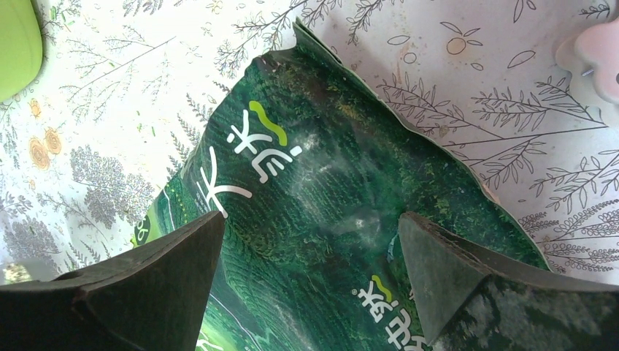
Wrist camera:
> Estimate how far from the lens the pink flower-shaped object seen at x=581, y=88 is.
13.7 centimeters
